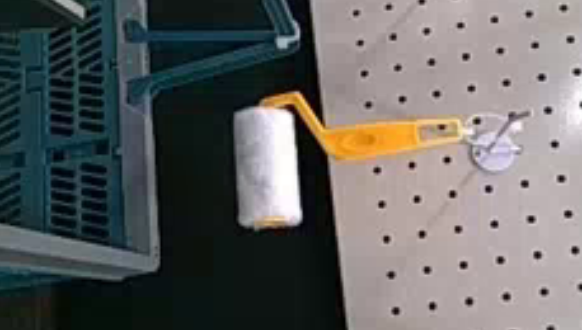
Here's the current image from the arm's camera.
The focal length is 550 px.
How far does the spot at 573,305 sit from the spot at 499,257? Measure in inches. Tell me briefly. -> My estimate is 2.6 in.
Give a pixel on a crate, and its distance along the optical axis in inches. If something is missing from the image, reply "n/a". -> 21,125, 16.3 in
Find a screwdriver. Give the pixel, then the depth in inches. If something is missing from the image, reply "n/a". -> n/a
